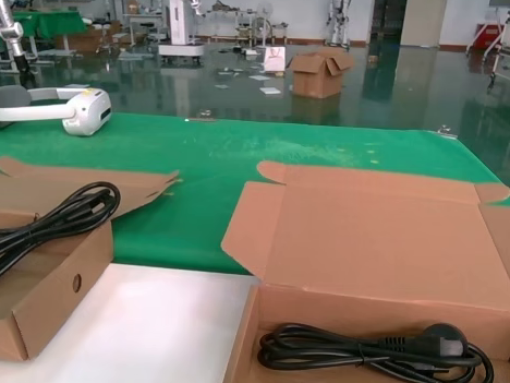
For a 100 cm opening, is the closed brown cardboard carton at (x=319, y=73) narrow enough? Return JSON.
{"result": true}
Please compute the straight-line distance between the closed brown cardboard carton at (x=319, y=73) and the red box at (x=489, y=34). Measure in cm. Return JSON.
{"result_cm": 358}
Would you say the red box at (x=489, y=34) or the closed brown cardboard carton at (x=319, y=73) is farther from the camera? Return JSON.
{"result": "red box"}
